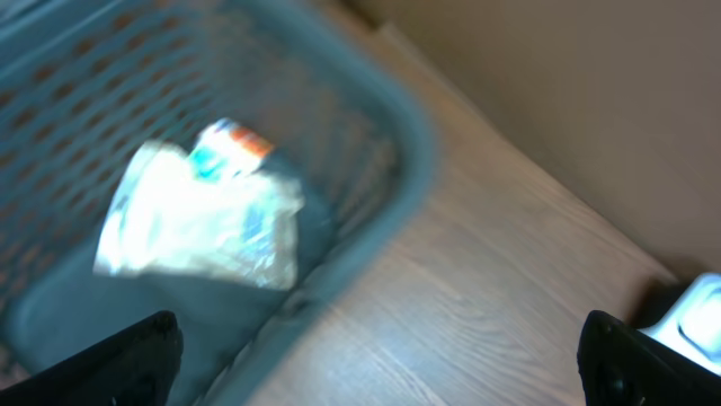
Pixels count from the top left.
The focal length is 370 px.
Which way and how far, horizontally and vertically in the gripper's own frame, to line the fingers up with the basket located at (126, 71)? left by 219 mm, up by 34 mm
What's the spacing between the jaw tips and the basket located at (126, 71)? roughly 362 mm
